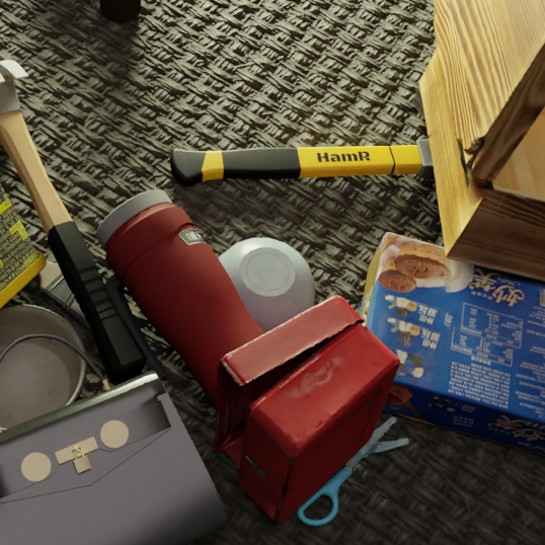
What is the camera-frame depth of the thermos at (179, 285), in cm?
83.3
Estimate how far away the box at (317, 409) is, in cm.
75.6
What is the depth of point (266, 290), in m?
0.867
